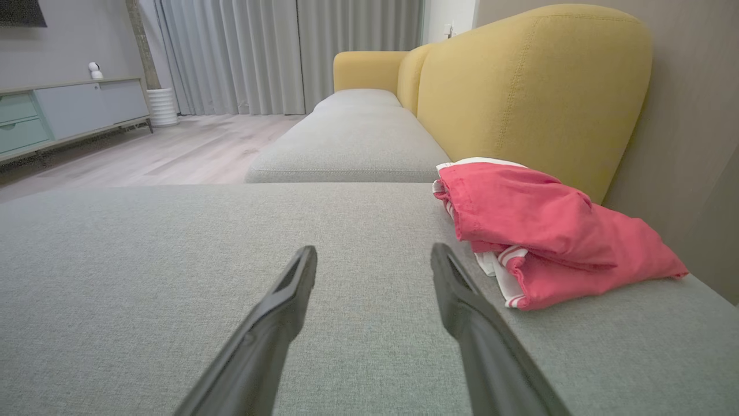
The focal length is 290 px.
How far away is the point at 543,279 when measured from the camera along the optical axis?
0.242 metres

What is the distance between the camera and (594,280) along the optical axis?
0.850ft

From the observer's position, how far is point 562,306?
0.817ft

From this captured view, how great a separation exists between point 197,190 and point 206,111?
4039 mm

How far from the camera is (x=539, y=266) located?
0.256 m

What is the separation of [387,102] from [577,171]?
1.370 m

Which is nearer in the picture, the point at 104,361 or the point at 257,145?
the point at 104,361

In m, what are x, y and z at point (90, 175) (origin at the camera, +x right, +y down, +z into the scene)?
(-1.739, -0.348, 1.701)

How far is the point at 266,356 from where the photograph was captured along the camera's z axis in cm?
6.6

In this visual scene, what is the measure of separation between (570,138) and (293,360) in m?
0.672

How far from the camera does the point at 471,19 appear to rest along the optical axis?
5.474 ft

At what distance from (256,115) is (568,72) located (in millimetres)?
3756

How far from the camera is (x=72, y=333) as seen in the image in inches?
8.64

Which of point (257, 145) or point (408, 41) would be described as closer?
point (257, 145)

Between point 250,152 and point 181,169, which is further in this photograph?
point 250,152

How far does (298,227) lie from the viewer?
1.136 feet

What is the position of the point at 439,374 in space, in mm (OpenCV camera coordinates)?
(49, 101, 200)

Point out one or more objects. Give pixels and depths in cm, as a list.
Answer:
- low cabinet (58, 115): 182.4 cm
